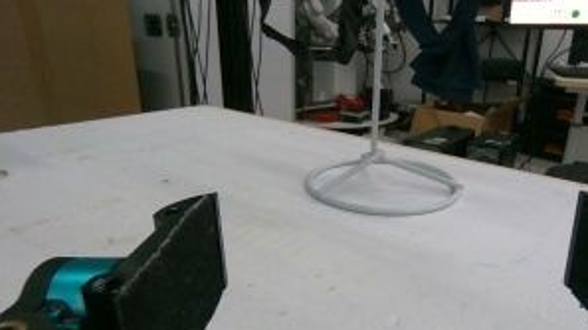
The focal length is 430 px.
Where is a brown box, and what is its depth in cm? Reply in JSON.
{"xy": [436, 115], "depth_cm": 267.7}
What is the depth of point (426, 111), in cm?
273.5
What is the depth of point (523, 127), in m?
2.730
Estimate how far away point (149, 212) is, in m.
0.321
